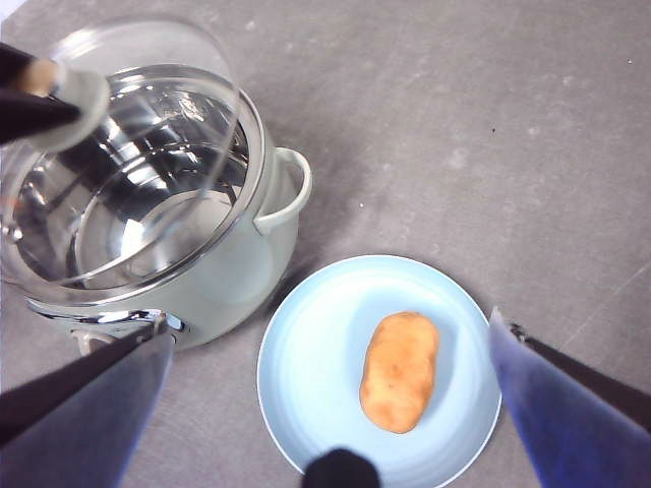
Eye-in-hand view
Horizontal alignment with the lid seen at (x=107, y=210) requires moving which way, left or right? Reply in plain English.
Relative to the gripper, the lid seen at (x=107, y=210) is on the left.
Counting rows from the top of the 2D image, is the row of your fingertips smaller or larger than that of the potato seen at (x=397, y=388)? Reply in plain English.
The row number is smaller for the fingertips.
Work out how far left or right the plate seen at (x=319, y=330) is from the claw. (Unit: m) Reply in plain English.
Lining my fingers up with the plate seen at (x=319, y=330) takes a sideways move of 0.012 m to the left.
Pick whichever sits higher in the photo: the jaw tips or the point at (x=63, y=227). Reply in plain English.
The point at (x=63, y=227) is higher in the photo.
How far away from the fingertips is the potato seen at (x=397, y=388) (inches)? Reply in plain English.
The separation between the fingertips and the potato seen at (x=397, y=388) measures 8.8 in.
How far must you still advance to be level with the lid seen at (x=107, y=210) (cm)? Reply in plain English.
Looking down the gripper's axis, the fingertips are behind the lid seen at (x=107, y=210) by 32.9 cm.
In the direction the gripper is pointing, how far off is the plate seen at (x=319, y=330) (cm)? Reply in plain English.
The fingertips would come level with the plate seen at (x=319, y=330) after a forward move of 24.4 cm.
